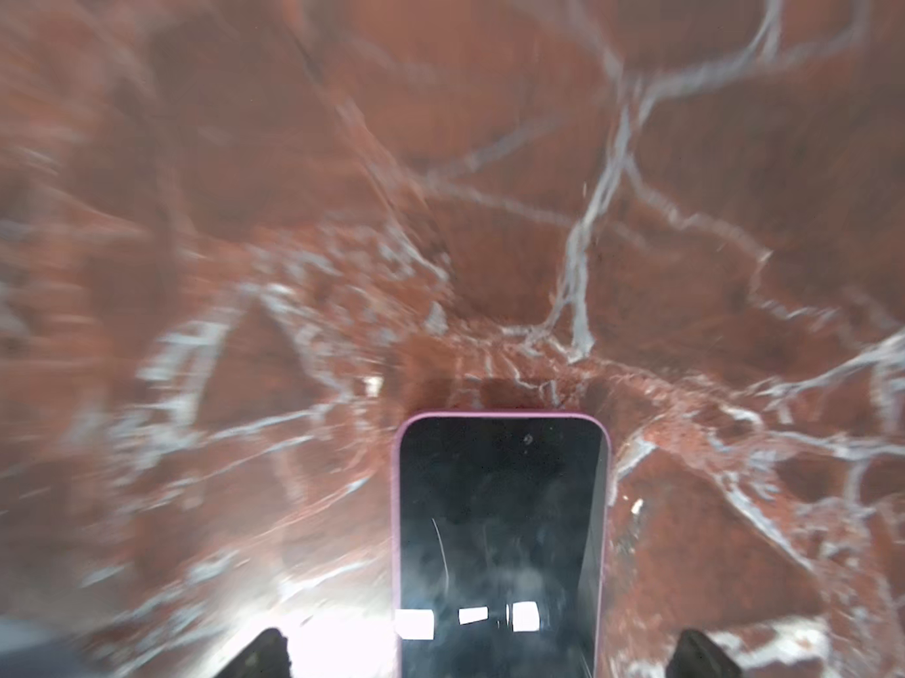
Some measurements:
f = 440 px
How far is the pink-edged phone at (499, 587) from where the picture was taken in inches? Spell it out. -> six inches
